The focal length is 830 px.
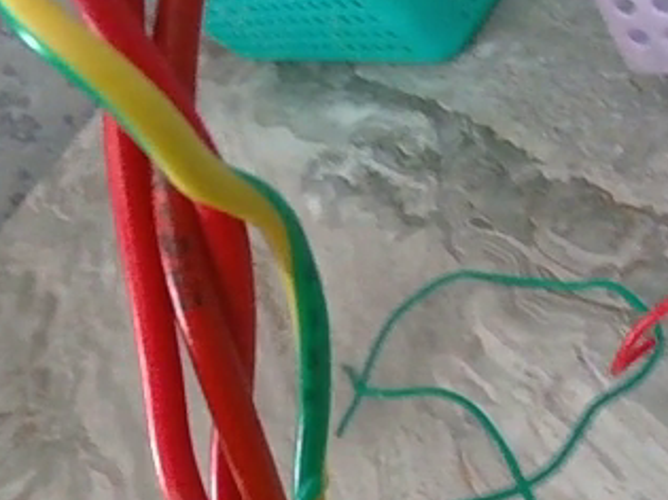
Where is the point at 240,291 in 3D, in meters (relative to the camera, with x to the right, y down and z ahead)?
(-0.007, 0.003, 0.057)

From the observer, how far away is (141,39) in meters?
0.054

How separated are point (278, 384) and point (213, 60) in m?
0.319

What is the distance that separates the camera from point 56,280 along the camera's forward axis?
55.6 cm

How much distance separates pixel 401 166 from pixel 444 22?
0.237 ft

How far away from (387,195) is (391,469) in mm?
148

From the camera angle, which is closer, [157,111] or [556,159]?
[157,111]

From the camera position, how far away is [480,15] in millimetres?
438

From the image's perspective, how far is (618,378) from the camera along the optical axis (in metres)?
0.280

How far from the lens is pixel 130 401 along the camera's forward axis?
1.404 feet

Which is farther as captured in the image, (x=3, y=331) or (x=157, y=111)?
(x=3, y=331)

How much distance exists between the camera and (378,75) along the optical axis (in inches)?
18.68

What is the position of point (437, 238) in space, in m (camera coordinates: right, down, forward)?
(0.045, -0.004, 0.371)

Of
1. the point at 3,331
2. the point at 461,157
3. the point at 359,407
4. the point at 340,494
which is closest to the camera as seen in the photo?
the point at 340,494

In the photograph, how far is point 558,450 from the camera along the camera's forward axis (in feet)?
0.906

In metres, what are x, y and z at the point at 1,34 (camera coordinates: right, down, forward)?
(-0.275, -0.176, 0.689)

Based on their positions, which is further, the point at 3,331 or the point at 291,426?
the point at 3,331

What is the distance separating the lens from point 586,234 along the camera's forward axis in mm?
325

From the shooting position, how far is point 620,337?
11.39 inches

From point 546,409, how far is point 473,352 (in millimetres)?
41

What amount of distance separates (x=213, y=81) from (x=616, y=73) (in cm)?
30.8

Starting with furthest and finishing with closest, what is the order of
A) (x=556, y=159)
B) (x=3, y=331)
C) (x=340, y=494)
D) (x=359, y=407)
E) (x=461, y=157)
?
(x=3, y=331) > (x=461, y=157) > (x=556, y=159) > (x=359, y=407) > (x=340, y=494)

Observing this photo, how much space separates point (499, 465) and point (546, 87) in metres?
0.185
